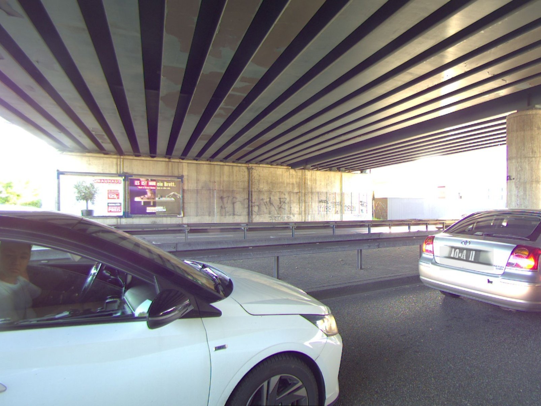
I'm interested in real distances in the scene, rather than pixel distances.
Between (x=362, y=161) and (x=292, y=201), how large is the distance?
7166 millimetres

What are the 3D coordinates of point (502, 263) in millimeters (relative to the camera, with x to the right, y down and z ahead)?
(2816, 698, 3888)

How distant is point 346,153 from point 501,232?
69.8ft

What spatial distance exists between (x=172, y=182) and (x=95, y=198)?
5090 millimetres

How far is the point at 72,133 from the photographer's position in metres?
18.2

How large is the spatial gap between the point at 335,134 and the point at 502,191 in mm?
8825

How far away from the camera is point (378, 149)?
2385 cm

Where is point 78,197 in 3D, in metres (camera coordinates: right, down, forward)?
(-12.36, -0.38, 22.18)

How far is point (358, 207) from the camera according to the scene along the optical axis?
109 ft

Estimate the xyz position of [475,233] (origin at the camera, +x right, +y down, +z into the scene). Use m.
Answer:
(2.77, 0.39, 4.36)

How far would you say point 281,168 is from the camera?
2922cm

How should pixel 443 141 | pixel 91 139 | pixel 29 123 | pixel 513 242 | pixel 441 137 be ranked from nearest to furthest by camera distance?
pixel 513 242
pixel 29 123
pixel 441 137
pixel 443 141
pixel 91 139

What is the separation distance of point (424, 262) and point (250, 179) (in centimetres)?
2358

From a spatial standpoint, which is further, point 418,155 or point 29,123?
point 418,155

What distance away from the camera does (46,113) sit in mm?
16359

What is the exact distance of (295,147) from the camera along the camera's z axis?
22231 millimetres

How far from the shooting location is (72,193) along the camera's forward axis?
2205cm

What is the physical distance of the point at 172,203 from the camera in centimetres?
2488

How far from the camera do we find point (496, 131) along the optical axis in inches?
686

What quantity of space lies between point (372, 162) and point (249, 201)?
12374 mm

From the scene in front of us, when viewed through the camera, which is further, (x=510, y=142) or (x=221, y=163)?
(x=221, y=163)

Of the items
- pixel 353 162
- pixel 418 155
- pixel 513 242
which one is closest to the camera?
pixel 513 242

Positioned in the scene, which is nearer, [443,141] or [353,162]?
[443,141]
